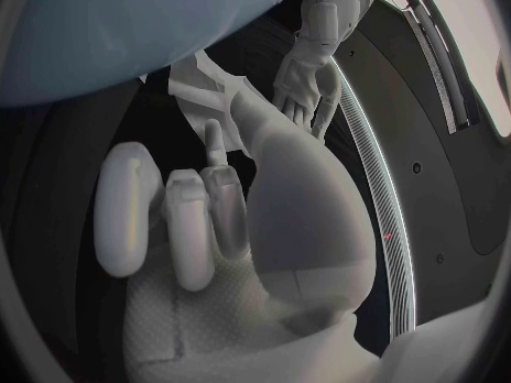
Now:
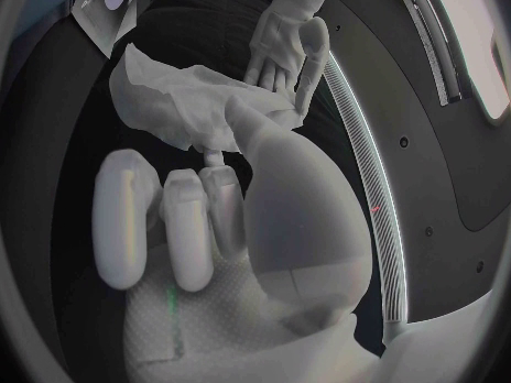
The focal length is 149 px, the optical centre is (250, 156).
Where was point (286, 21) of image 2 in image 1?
[305, 65]
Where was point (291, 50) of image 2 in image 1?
[308, 89]
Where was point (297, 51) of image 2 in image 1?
[314, 90]
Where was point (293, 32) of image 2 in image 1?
[310, 75]
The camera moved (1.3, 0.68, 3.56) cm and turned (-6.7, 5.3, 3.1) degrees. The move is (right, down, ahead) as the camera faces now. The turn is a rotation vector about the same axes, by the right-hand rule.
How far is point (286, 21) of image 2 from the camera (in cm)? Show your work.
In image 1: (305, 65)
Lens distortion: too large to triangulate
Estimated depth ~ 16.8 cm
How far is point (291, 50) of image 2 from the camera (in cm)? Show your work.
In image 1: (308, 89)
Lens distortion: too large to triangulate
Estimated depth ~ 18.3 cm
